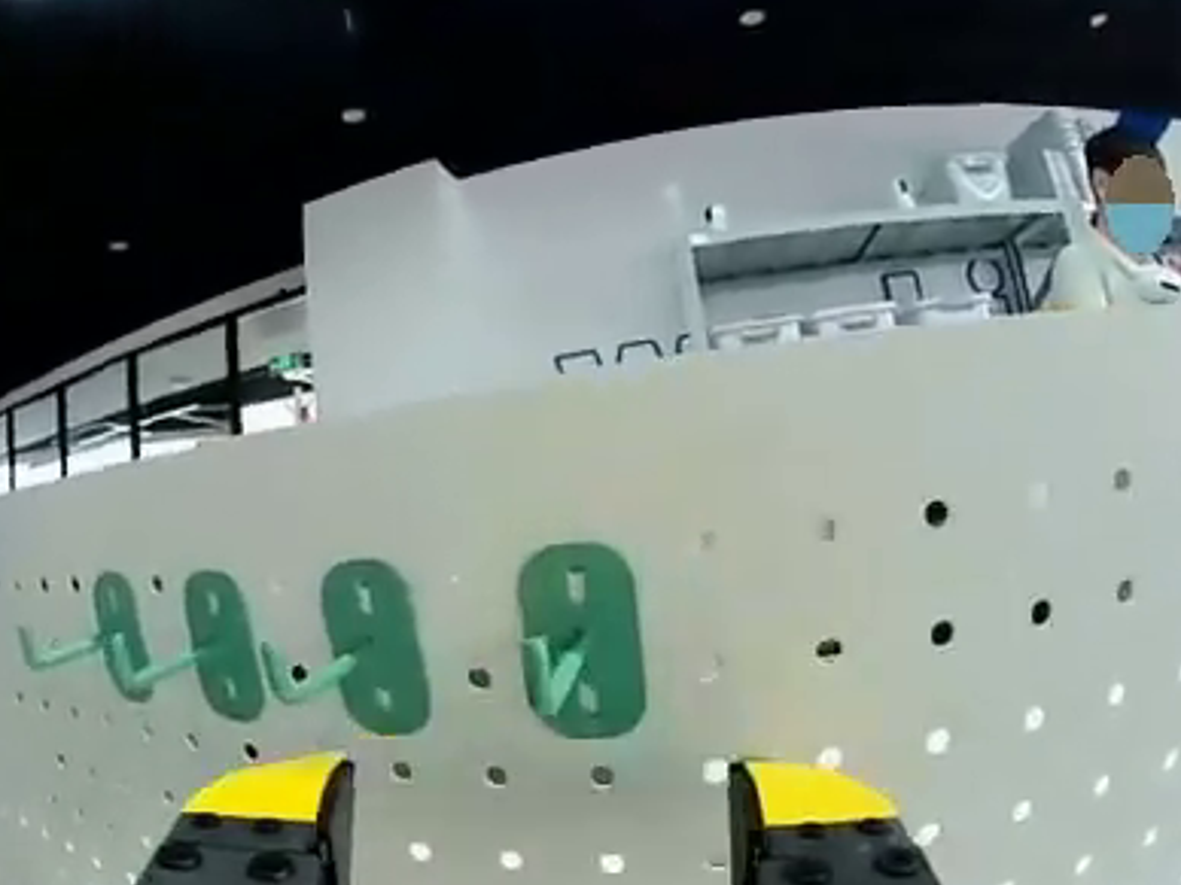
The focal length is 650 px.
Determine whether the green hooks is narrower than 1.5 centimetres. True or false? false
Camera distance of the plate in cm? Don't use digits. eleven centimetres
